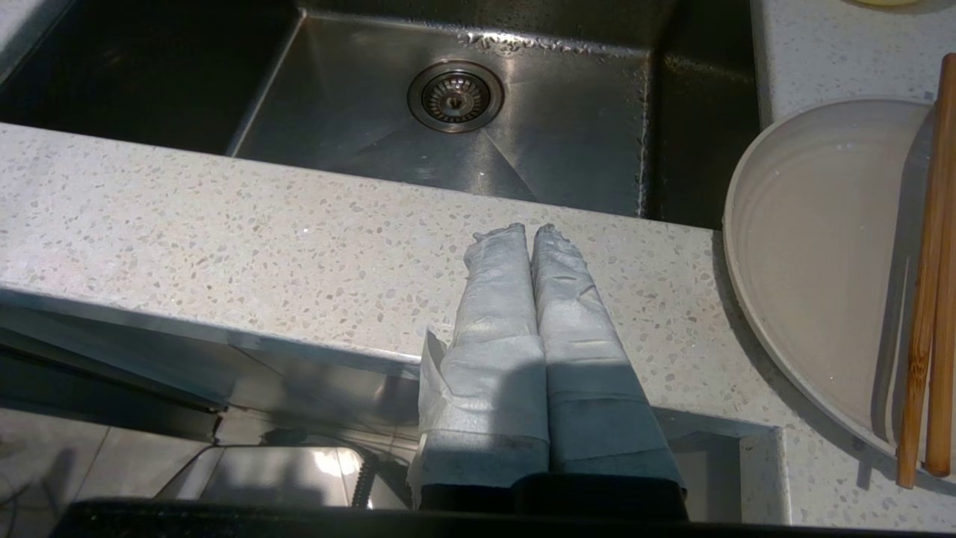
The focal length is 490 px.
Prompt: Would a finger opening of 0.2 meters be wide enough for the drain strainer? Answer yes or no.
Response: yes

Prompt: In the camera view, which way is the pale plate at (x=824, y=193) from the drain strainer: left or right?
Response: right

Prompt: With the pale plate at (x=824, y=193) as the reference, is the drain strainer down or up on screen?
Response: up

